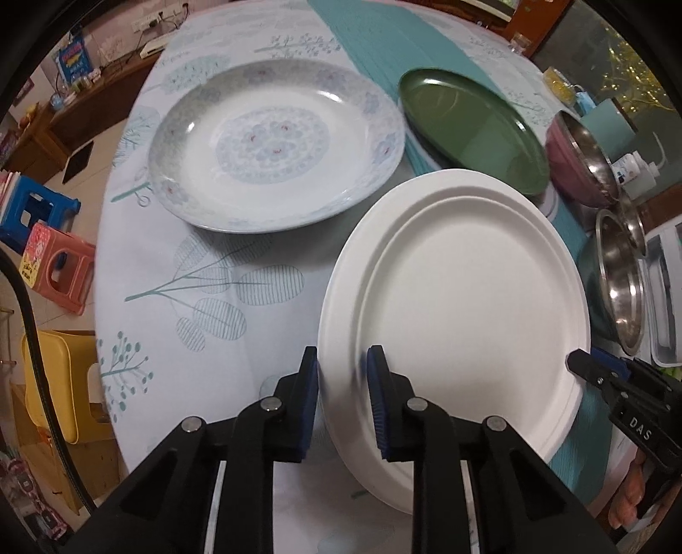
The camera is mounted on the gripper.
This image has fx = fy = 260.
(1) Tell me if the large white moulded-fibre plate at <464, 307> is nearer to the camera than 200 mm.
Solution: Yes.
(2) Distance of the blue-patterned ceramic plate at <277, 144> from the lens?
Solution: I'd estimate 6 in.
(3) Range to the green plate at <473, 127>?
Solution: 7 in.
